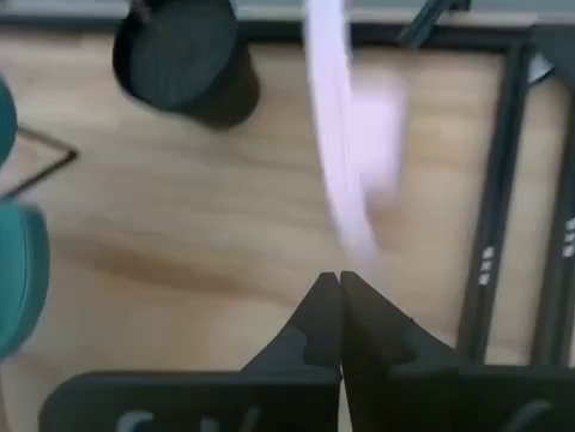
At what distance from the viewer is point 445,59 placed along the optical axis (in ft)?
1.177

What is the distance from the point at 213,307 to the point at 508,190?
285 mm

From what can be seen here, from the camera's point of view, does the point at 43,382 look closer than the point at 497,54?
No

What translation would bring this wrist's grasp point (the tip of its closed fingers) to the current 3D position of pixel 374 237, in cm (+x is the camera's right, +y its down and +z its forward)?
(6.4, 0.0, 24.0)

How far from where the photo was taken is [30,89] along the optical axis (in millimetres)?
520

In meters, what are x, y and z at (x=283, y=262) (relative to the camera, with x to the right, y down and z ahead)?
(-0.004, 0.044, 0.372)

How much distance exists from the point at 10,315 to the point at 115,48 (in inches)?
9.14

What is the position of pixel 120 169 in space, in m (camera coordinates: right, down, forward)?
(-0.190, -0.053, 0.451)

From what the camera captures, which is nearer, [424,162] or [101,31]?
[424,162]

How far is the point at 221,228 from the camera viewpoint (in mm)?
398

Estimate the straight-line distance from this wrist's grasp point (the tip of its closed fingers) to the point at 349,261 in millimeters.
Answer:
249

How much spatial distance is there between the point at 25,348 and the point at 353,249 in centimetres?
39.0

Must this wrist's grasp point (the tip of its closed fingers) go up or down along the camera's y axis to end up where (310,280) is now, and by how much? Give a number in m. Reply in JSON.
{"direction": "down", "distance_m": 0.040}

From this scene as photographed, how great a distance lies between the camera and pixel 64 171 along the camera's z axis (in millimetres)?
477

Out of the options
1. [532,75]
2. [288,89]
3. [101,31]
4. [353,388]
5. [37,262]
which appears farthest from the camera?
[101,31]

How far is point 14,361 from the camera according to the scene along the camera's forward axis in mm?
449

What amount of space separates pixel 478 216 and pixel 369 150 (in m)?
0.112

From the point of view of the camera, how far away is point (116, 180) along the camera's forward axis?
0.450 m

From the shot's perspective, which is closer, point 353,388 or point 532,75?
point 353,388

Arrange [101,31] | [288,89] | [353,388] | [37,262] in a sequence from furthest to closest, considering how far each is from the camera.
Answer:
[101,31], [288,89], [37,262], [353,388]

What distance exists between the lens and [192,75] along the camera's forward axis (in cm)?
33.5

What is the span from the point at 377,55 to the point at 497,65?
0.359 feet

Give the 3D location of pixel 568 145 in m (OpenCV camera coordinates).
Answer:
(0.229, -0.057, 0.305)

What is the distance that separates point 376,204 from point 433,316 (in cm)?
10.8

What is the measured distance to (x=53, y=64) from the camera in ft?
1.691

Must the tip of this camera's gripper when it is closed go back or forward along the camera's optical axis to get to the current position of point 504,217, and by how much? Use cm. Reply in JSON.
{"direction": "forward", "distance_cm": 19.2}

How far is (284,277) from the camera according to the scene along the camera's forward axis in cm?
36.9
